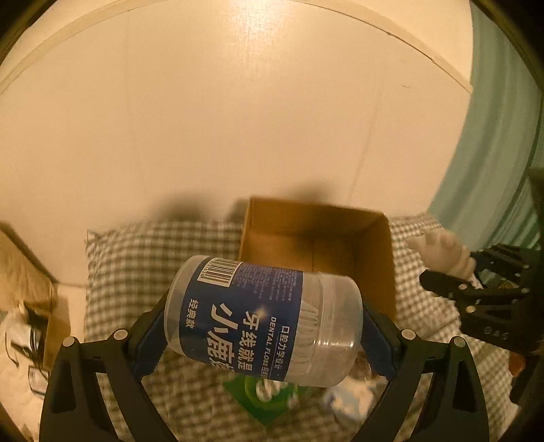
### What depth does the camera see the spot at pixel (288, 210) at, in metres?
0.296

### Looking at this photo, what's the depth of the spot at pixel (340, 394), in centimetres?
20.2

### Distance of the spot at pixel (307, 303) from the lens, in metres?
0.083

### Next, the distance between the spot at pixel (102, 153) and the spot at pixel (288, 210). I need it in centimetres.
31.6

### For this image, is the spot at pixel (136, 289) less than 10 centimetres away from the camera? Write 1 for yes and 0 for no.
0

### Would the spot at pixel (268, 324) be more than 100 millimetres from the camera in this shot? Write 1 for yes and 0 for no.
0

